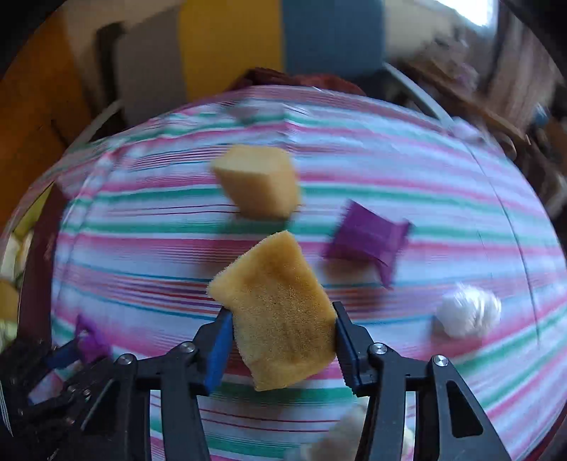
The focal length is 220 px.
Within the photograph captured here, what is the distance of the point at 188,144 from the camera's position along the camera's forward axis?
0.845 feet

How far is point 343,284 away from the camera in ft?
0.525

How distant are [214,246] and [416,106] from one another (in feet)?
2.062

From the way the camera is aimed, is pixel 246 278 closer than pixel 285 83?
Yes

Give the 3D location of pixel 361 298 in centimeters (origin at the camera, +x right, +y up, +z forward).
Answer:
(5.9, -3.8, 15.4)

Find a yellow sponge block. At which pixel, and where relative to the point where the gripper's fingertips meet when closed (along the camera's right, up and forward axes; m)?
(280,319), offset (-0.002, 0.001, -0.025)

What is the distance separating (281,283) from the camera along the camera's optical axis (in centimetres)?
10.7

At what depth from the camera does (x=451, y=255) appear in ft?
0.543

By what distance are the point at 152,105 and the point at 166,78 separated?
141 millimetres

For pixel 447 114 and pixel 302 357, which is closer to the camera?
pixel 302 357

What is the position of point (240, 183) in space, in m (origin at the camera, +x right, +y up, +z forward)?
(-0.030, 0.046, 0.149)

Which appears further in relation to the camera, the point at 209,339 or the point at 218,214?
the point at 218,214

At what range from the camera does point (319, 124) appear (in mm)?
262

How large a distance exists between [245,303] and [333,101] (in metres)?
0.340

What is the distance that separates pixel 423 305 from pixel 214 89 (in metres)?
0.886

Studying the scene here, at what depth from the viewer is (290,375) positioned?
100 mm

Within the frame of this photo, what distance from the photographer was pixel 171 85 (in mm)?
600

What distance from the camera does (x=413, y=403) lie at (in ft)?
0.350
